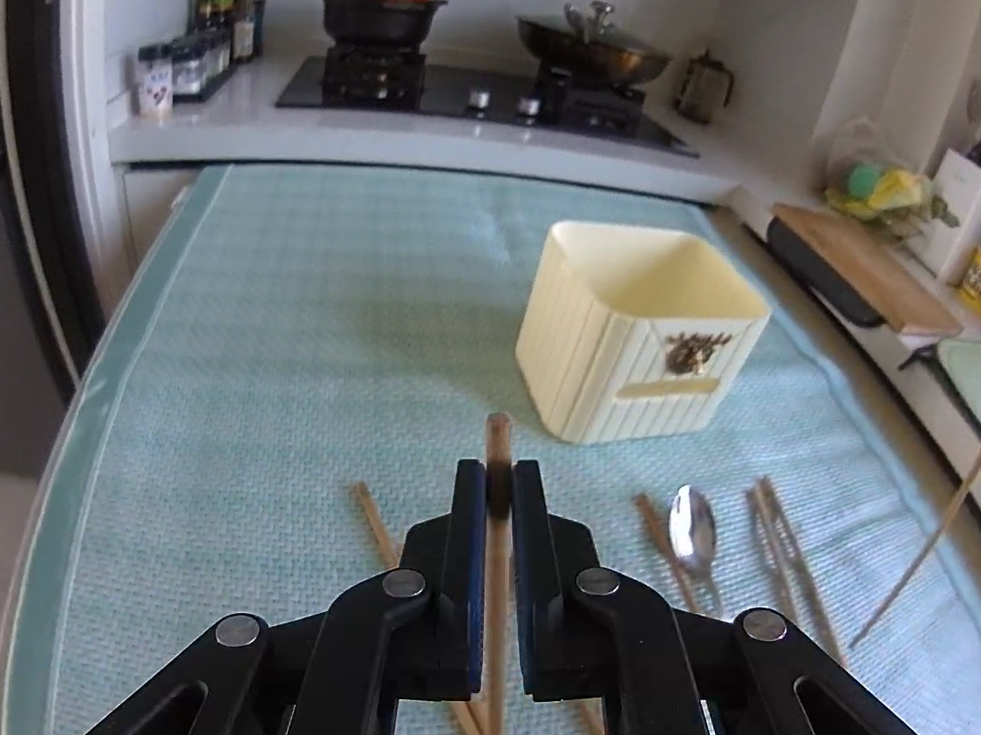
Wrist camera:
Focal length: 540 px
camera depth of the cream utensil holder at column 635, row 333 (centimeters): 33
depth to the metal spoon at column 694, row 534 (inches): 13
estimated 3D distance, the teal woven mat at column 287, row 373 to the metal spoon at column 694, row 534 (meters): 0.32
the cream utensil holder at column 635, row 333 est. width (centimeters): 19
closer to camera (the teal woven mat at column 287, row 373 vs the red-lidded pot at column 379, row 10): teal woven mat
